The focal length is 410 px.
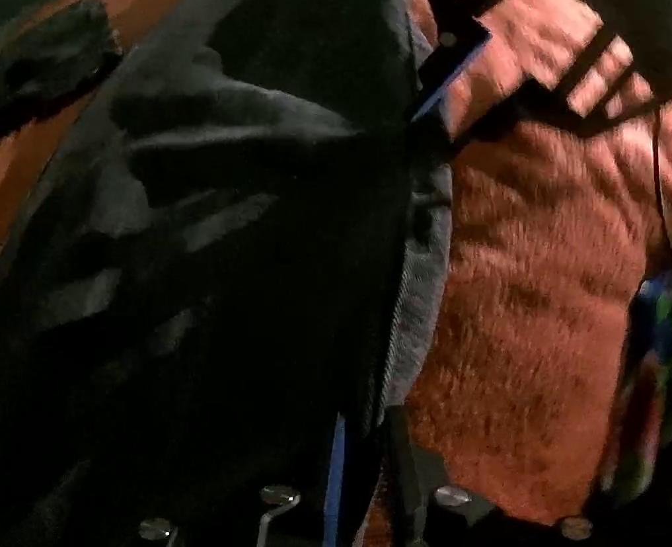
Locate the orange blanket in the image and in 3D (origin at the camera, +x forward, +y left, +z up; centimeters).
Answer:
(536, 285), at (14.3, -7.7, -0.4)

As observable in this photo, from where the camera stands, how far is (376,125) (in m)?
0.16

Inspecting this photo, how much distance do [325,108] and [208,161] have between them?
0.06 metres

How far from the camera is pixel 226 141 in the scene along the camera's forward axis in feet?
0.53

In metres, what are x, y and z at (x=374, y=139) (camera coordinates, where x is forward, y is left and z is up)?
(0.159, -0.015, 0.054)

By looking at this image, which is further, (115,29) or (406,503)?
(115,29)

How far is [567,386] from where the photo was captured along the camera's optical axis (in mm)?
129

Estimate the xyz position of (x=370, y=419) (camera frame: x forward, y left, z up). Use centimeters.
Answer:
(12.1, -1.0, -4.6)

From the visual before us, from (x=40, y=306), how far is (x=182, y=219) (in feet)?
0.24

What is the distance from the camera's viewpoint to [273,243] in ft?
0.48

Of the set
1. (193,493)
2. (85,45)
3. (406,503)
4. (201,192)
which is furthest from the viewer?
(85,45)

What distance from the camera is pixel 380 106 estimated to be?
16.5 cm

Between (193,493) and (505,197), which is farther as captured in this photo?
(505,197)

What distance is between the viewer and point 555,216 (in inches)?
6.09

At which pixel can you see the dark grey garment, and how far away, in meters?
[250,206], 0.154 meters

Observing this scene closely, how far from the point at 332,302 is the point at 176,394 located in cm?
6.3

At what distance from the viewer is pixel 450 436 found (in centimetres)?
12.6

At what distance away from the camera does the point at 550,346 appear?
0.13 m

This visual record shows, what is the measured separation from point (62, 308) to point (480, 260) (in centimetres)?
16.8
